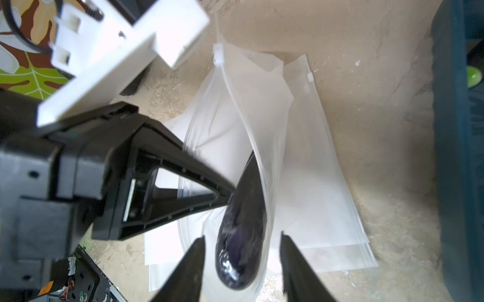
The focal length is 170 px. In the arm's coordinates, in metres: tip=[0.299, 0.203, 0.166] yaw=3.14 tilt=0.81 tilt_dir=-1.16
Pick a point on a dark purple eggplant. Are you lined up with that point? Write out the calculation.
Dark purple eggplant: at (236, 261)
Going straight down, the gripper lands at: (251, 240)
Gap right in the image ~ -0.008 m
Gap up in the image ~ -0.011 m
Image right, in the arm's axes = (cos(yaw), sin(yaw)) = (cos(3.14), sin(3.14)) = (-1.000, 0.002)
Image up, in the arm's axes = (-sin(yaw), cos(yaw)) = (-0.002, -1.000)
Move = gap right * image right + gap up * image up = -0.008 * (-1.000, 0.002) + (-0.011) * (-0.002, -1.000) = (0.008, 0.011) m
New position = tip + move = (0.299, 0.203) + (0.008, 0.011) = (0.307, 0.214) m
Length of the move = sqrt(0.008**2 + 0.011**2) = 0.014 m
Lined up (within 0.02 m)? 0.014 < 0.02, so yes
